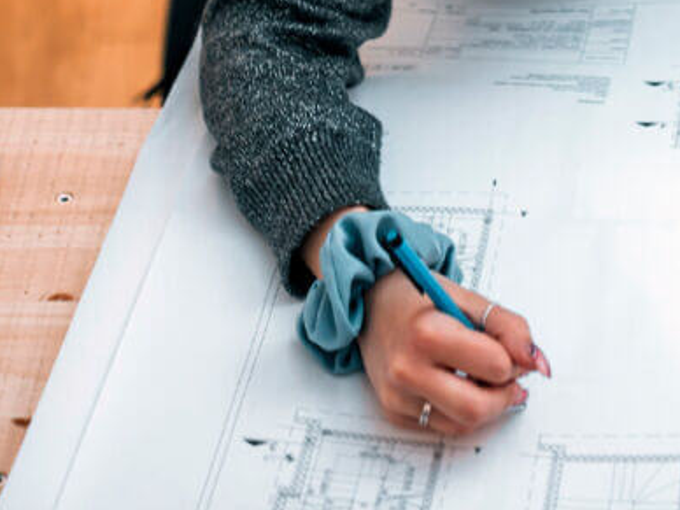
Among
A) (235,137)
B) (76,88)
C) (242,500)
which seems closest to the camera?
(242,500)

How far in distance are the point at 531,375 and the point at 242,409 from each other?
124 millimetres

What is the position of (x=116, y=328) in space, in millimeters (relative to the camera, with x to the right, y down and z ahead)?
(-99, 33, 752)

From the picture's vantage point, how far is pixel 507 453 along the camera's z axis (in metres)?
0.67

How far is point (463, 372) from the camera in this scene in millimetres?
672

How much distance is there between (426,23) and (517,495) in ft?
1.22

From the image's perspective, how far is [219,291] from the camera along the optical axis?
0.77 metres

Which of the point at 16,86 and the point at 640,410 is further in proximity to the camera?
the point at 16,86

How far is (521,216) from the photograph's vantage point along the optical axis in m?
0.78

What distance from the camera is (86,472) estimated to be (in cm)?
69

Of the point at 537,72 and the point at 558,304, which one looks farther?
the point at 537,72

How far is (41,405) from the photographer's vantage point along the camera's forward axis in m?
0.72

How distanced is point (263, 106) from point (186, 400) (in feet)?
0.59

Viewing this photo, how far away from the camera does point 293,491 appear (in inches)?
26.3

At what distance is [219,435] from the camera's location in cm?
70

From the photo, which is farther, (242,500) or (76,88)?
(76,88)

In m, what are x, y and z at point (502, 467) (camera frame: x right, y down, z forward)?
(0.07, 0.09, 0.66)

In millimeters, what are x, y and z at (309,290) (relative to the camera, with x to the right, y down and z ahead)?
(-13, 16, 765)

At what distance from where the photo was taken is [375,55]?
0.92 meters

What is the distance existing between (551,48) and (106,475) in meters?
0.36

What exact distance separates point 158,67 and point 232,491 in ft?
4.43

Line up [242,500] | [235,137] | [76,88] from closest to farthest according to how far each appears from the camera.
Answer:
[242,500], [235,137], [76,88]

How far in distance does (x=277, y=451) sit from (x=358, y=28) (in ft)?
0.95
